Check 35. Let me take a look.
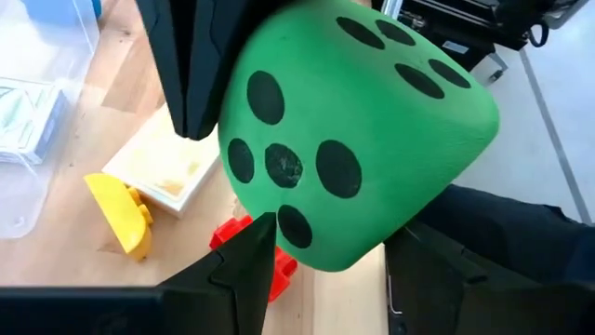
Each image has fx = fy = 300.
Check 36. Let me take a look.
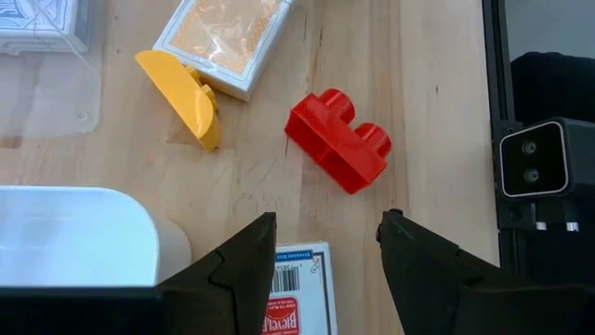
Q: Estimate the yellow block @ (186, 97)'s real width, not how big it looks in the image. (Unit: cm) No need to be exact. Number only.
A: 2
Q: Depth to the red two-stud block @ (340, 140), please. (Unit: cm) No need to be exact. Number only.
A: 18
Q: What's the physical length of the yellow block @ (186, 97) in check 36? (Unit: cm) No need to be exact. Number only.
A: 6
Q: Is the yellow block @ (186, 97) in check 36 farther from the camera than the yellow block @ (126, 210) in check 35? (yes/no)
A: No
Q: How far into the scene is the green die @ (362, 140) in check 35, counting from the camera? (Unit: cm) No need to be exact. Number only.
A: 7
